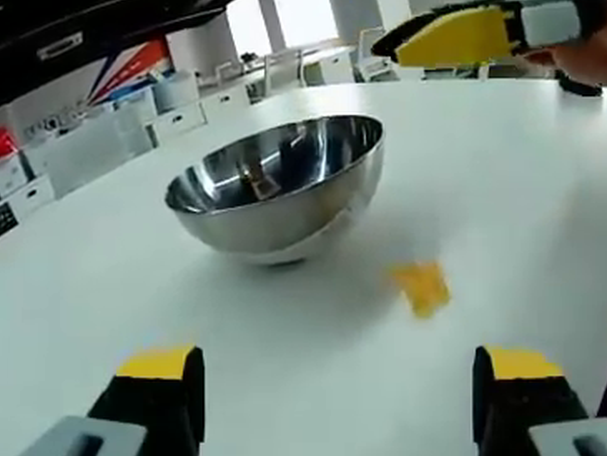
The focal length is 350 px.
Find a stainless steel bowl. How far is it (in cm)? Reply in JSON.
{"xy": [280, 213], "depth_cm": 22.6}
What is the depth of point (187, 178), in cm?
33.3
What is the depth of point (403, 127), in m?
0.617
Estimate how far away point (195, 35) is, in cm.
631.4
